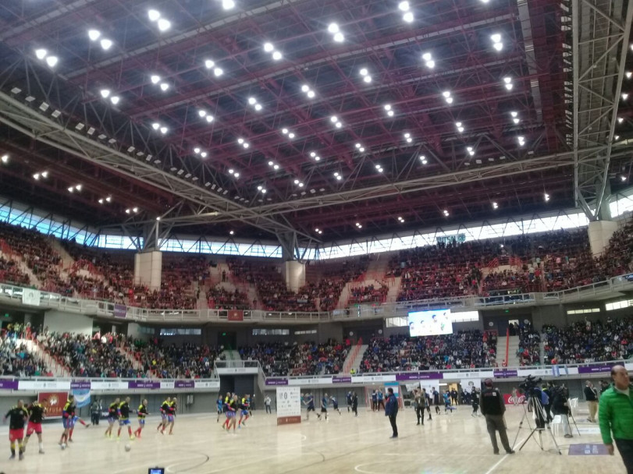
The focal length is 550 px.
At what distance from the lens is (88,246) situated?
5491 centimetres

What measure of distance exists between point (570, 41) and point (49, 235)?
44960mm

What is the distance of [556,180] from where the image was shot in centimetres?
4800

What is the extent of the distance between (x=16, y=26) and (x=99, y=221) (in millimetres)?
33485

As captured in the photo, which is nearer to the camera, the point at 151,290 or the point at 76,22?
the point at 76,22

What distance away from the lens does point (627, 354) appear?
38.2 metres

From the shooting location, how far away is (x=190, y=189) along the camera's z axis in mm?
42156

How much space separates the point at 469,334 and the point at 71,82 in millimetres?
38321

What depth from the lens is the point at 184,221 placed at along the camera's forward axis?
5309 centimetres

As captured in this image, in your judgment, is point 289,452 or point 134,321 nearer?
point 289,452

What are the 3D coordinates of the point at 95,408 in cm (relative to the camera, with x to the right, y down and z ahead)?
(-1358, 1053, 3400)

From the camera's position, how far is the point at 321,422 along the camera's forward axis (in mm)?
31250

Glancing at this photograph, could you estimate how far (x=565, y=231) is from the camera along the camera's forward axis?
55.5 meters

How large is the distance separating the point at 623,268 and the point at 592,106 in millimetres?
14728

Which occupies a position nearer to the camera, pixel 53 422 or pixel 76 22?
pixel 76 22

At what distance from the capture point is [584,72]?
84.7 feet

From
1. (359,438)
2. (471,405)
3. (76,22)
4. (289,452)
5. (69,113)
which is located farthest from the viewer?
(471,405)

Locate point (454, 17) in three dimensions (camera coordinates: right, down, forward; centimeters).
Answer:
(630, -1002, 2522)

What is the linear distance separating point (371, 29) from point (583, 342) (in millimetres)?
30710

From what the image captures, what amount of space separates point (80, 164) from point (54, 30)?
1739cm

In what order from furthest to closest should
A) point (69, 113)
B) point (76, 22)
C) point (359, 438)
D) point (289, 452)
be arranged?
point (69, 113) → point (76, 22) → point (359, 438) → point (289, 452)

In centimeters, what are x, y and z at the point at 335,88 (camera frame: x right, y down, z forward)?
(104, -828, 3081)

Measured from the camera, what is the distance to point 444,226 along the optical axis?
205ft
